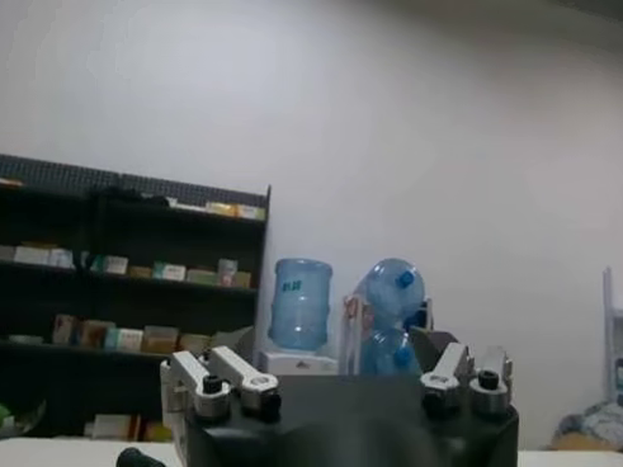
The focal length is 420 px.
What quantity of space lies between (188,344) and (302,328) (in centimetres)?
52.1

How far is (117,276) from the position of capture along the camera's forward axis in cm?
174.9

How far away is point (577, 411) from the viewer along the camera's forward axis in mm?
2324

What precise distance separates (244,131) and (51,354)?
139.5cm

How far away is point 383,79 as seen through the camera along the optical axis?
2508mm

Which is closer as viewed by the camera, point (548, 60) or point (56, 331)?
point (56, 331)

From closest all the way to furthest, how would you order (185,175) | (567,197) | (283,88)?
(185,175) < (283,88) < (567,197)

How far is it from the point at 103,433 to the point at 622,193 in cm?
326.8

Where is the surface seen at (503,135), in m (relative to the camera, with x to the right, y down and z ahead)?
(1.201, -0.615, 2.615)

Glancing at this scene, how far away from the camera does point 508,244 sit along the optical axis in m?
2.457

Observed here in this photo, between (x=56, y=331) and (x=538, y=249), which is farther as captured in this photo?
(x=538, y=249)

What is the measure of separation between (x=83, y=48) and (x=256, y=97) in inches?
35.91

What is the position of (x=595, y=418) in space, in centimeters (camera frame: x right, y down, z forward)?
(153.7, 99.7, 221.8)

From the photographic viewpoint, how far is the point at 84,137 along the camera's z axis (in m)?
2.067

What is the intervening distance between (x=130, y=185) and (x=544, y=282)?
93.14 inches

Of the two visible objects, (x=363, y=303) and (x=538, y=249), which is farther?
(x=538, y=249)

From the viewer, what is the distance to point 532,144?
2.650 meters

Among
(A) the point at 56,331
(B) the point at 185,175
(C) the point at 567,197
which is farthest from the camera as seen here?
(C) the point at 567,197

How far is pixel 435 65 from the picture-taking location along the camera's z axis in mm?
2614

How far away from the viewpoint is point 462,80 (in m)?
2.633

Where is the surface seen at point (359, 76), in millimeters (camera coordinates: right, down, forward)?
(284, -921, 2475)

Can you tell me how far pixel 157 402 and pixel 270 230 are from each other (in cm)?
96.1

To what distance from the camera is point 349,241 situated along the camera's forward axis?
7.368ft
